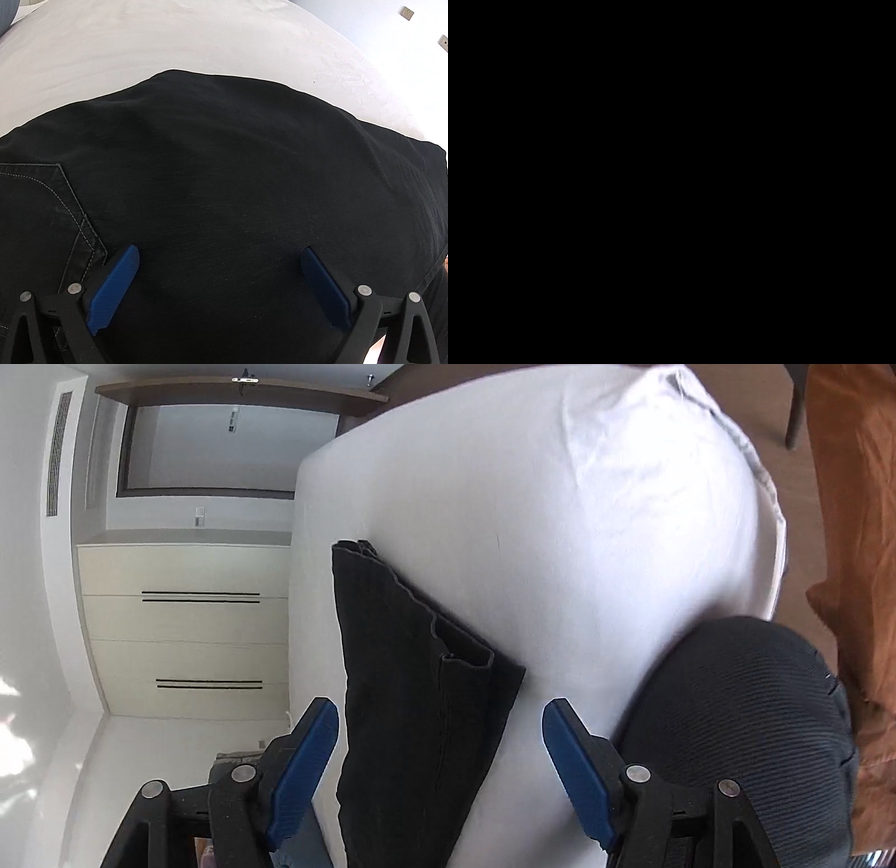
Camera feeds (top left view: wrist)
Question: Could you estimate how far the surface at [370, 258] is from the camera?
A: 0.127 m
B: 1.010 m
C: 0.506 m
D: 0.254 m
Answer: A

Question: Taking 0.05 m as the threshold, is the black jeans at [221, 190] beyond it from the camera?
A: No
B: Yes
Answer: B

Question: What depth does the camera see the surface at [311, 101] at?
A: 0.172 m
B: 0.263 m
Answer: A

